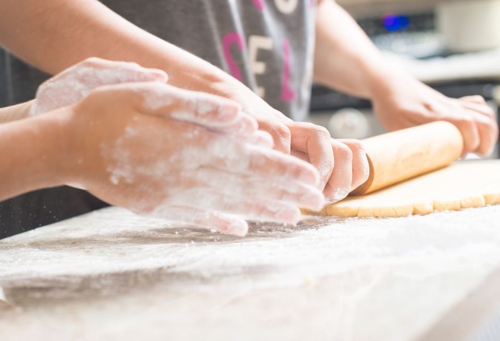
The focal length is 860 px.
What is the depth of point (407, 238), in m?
0.550
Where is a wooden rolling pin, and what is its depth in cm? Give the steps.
Pixel: (409, 154)
Edge pixels: (350, 194), (459, 133)
Size in the image = √((459 − 350)² + (194 − 133)²) = 125 px
Real size ≈ 11.5 cm
Depth = focal length × real size ÷ size in the image = 860 × 11.5 ÷ 125 = 79.1 cm
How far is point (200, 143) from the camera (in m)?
0.529
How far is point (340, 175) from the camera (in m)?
0.648
